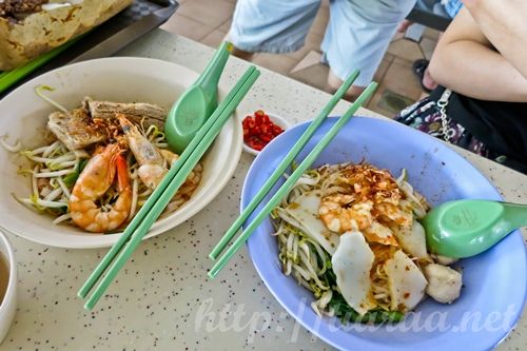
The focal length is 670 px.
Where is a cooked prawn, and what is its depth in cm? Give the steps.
Position in the image: (98, 189)
Endpoints: (92, 231), (114, 144)
Size in pixels = sqrt((114 - 92)^2 + (231 - 144)^2) = 90 px
Actual size ≈ 7.6 cm
Distance from the camera = focal length * actual size / size in pixels = 670 * 7.6 / 90 = 56.6 cm
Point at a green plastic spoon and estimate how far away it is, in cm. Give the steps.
Position in the image: (196, 102)
Endpoints: (171, 149), (230, 43)
Size in pixels = sqrt((230 - 171)^2 + (149 - 43)^2) = 121 px
Actual size ≈ 11.2 cm
Distance from the camera = focal length * actual size / size in pixels = 670 * 11.2 / 121 = 62.0 cm
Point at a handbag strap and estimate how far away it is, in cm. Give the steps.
Position in the image: (444, 113)
Endpoints: (445, 89), (445, 140)
Size in pixels = 140 - 89 = 51 px
Actual size ≈ 6.1 cm
Distance from the camera = focal length * actual size / size in pixels = 670 * 6.1 / 51 = 80.1 cm
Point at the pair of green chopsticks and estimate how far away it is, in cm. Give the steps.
Position in the image: (164, 191)
Endpoints: (84, 307), (255, 69)
Size in pixels = sqrt((255 - 84)^2 + (307 - 69)^2) = 293 px
Actual size ≈ 22.9 cm
Distance from the camera = focal length * actual size / size in pixels = 670 * 22.9 / 293 = 52.4 cm
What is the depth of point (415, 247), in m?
0.575
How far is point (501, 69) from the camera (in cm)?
72.0
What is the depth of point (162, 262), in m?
0.584
